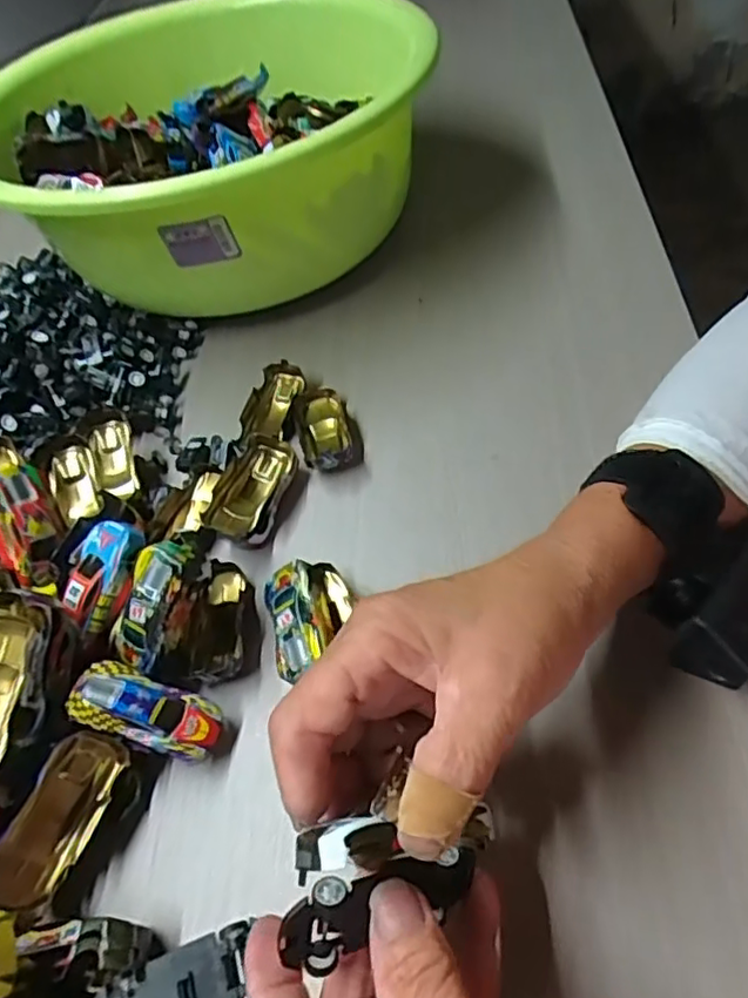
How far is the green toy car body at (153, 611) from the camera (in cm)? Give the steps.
Edges: (180, 535), (130, 666)
True size ≈ 6.3 cm
Apparent size = √((180 - 130)² + (666 - 535)²) = 140 px
Focal length ≈ 670 px
Distance = focal length × true size / apparent size = 670 × 6.3 / 140 = 30.1 cm
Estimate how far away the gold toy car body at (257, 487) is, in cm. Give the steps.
Edges: (274, 440), (232, 543)
True size ≈ 6.2 cm
Apparent size = √((274 - 232)² + (543 - 440)²) = 111 px
Distance = focal length × true size / apparent size = 670 × 6.2 / 111 = 37.4 cm
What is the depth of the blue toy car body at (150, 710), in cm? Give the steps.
Edges: (73, 686), (232, 745)
True size ≈ 7.4 cm
Apparent size = √((232 - 73)² + (745 - 686)²) = 170 px
Distance = focal length × true size / apparent size = 670 × 7.4 / 170 = 29.2 cm
